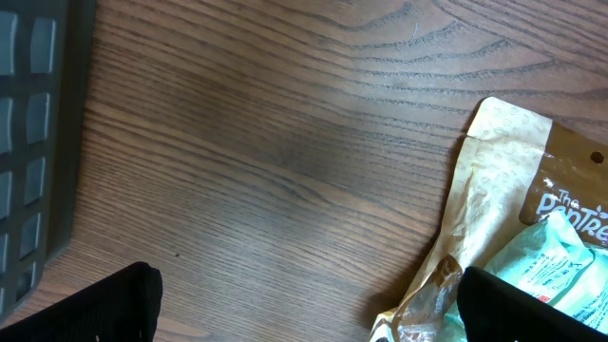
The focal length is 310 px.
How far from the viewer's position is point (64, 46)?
0.160m

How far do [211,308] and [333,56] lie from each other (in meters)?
0.217

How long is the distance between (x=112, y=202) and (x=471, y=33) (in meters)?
0.269

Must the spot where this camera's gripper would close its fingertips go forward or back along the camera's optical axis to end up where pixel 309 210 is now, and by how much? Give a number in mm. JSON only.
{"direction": "forward", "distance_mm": 127}

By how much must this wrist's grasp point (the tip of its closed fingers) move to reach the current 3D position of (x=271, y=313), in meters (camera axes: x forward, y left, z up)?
(0.157, 0.027, -0.082)

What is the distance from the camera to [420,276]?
223mm

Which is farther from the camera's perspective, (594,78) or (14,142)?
(594,78)

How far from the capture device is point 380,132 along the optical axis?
0.202 m

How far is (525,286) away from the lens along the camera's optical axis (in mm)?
166

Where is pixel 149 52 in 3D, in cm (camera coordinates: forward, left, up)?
(19.5, 9.9, 7.6)

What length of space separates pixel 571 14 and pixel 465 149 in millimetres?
94

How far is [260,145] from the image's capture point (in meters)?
0.210

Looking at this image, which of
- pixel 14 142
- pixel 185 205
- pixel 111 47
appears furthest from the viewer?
pixel 185 205

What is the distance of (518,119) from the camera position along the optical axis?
0.191 metres

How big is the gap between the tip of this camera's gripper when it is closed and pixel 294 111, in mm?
129

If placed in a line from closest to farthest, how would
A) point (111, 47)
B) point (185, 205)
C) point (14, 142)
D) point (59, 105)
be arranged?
point (14, 142) < point (59, 105) < point (111, 47) < point (185, 205)

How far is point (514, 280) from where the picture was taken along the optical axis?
0.167 m

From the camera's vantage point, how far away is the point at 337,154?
0.209m

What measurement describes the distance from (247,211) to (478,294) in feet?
0.547

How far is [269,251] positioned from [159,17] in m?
0.174

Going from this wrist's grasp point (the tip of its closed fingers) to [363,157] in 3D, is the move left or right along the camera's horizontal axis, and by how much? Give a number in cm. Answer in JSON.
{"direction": "right", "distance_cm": 4.0}

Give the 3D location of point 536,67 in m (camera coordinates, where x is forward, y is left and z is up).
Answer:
(0.185, -0.140, 0.063)

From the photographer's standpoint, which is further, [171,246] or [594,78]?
[171,246]

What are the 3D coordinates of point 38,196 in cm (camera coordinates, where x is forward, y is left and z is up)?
(17.5, 15.3, -1.4)

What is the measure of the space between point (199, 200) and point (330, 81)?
0.125 metres

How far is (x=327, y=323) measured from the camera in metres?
0.253
